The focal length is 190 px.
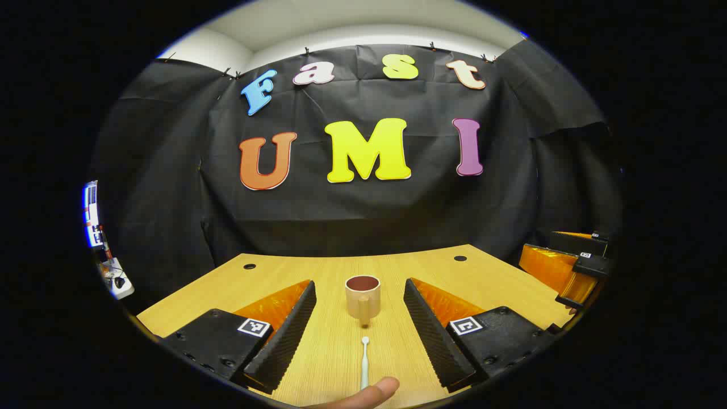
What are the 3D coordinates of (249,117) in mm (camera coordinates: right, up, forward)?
(-567, 535, 680)

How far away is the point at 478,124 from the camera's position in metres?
0.632

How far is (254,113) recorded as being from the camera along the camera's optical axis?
26.84 inches

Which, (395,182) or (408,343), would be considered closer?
(408,343)

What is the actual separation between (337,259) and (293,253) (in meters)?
0.199

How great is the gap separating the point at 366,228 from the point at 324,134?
18.86 inches

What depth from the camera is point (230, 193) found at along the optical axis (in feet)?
2.198

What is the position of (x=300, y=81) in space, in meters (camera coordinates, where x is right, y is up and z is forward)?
(-0.305, 0.737, 0.659)

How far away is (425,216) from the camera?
71.0cm

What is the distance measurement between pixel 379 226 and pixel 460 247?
364mm

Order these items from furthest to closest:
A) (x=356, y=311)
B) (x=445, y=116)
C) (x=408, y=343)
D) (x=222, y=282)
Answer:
1. (x=445, y=116)
2. (x=222, y=282)
3. (x=356, y=311)
4. (x=408, y=343)

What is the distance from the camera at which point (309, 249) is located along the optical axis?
2.356 ft

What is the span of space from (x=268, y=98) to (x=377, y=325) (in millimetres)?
1111

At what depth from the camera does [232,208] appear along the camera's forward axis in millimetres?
673

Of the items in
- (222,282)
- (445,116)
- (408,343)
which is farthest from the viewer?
(445,116)

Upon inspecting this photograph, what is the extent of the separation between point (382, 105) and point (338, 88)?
238mm

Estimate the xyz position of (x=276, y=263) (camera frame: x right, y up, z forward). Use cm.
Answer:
(-32.8, -23.9, 62.9)

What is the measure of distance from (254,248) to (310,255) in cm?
27.6

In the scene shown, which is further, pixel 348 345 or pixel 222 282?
pixel 222 282

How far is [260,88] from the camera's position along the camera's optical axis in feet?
2.179

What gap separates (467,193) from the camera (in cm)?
69.6

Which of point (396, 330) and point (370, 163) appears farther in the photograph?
point (370, 163)

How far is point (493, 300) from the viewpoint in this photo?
0.288 m
